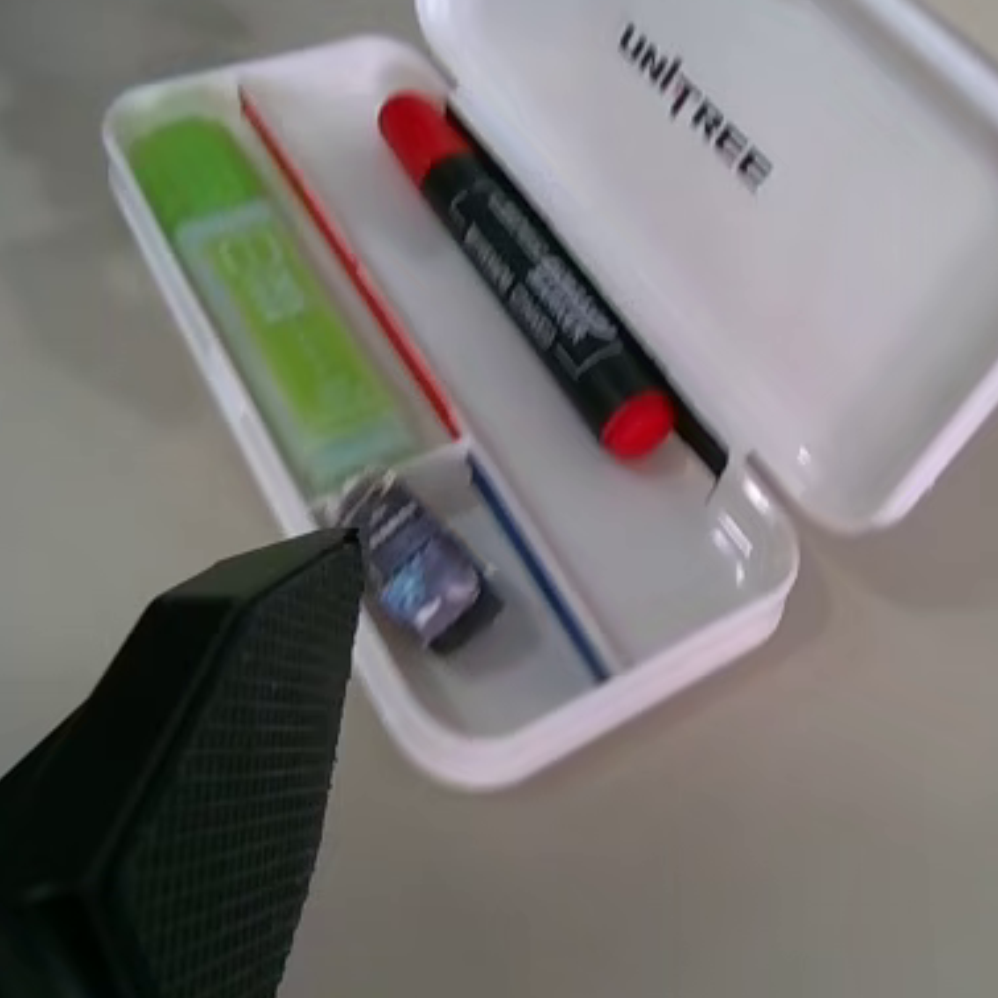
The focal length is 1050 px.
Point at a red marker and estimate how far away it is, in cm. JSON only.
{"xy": [521, 260], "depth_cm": 23.7}
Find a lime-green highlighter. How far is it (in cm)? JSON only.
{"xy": [328, 405], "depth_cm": 21.0}
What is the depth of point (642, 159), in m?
0.230
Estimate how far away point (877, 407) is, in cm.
19.1
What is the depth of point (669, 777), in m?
0.188
